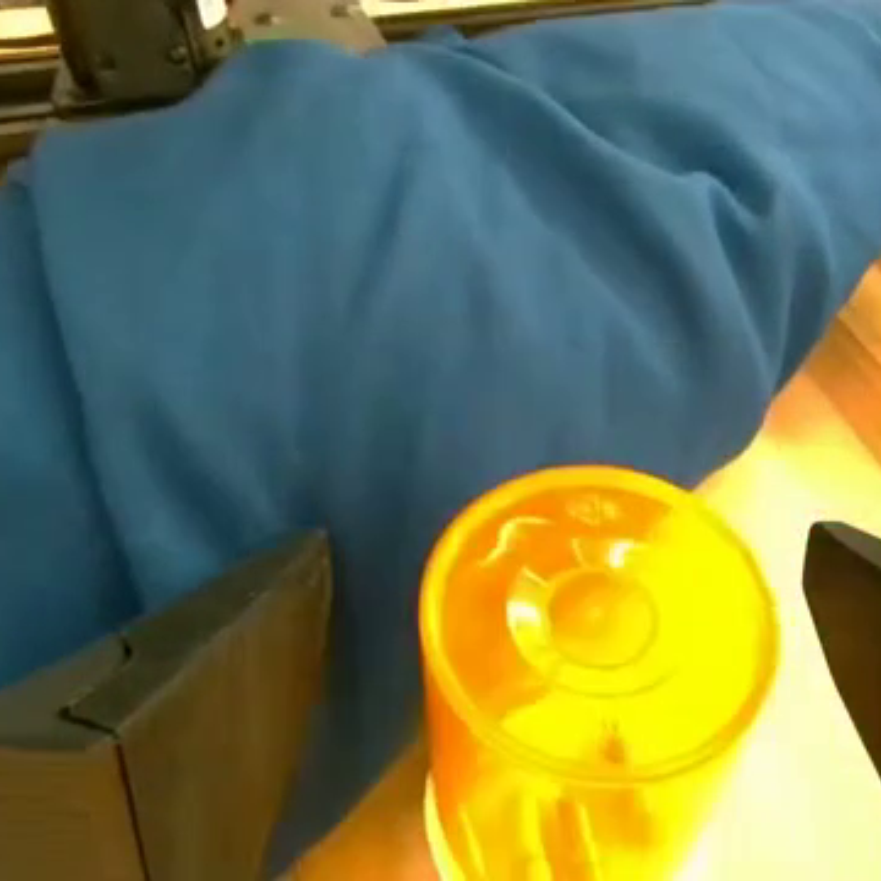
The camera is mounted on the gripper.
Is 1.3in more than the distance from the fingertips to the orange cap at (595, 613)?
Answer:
Yep.
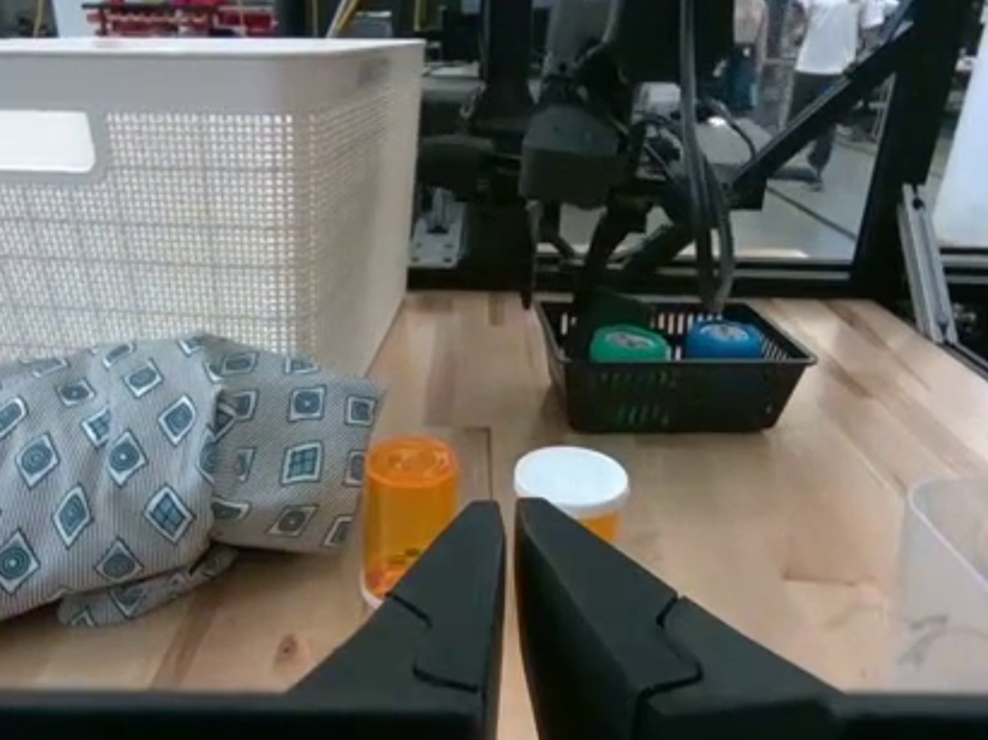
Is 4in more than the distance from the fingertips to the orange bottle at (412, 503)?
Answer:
Nope.
